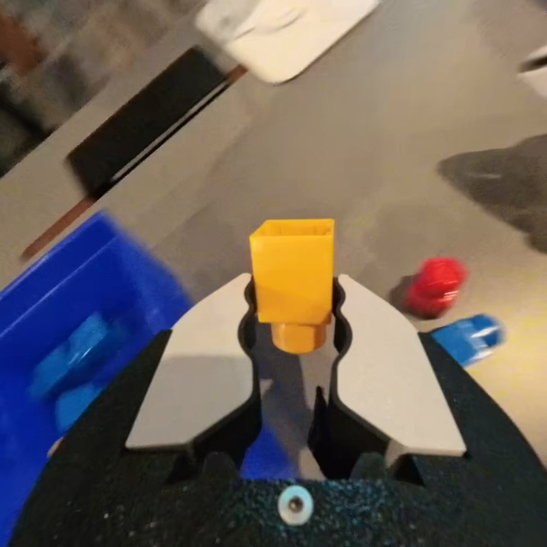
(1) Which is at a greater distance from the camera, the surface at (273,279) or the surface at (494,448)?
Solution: The surface at (273,279)
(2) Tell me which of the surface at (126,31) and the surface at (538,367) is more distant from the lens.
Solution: The surface at (126,31)
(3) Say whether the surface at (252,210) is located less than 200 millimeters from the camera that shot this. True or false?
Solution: False
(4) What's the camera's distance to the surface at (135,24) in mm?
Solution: 1850 millimeters
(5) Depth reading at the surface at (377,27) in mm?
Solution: 378 millimeters
